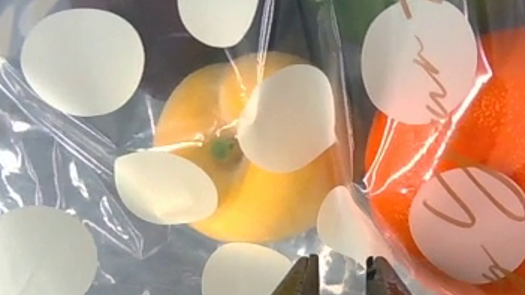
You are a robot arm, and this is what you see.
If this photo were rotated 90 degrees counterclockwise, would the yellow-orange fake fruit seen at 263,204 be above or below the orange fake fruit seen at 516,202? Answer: below
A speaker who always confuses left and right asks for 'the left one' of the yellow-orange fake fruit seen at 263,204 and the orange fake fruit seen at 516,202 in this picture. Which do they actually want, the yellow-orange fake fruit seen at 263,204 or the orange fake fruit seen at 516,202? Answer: the orange fake fruit
